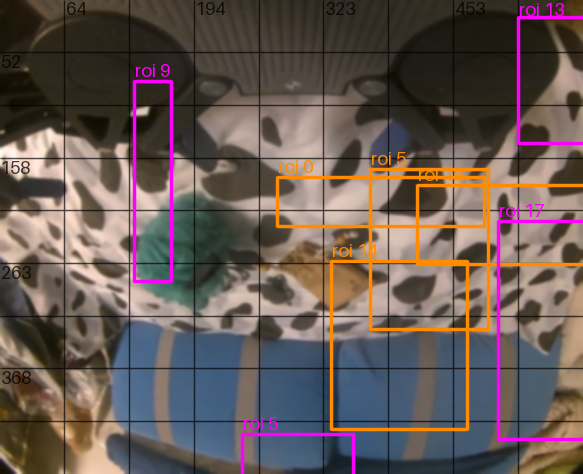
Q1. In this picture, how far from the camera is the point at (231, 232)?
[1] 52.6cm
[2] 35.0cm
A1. [2] 35.0cm

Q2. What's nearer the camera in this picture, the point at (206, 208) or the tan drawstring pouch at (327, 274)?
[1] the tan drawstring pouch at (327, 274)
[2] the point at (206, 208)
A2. [2] the point at (206, 208)

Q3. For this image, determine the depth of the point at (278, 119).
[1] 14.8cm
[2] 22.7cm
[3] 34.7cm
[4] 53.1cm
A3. [2] 22.7cm

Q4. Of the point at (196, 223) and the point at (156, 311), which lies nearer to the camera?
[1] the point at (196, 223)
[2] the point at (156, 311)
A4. [1] the point at (196, 223)

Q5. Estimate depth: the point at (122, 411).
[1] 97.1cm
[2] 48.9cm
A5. [2] 48.9cm

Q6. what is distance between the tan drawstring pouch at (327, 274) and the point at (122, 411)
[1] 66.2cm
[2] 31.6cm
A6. [1] 66.2cm

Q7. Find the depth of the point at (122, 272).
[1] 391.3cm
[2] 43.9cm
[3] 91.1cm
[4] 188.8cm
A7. [2] 43.9cm

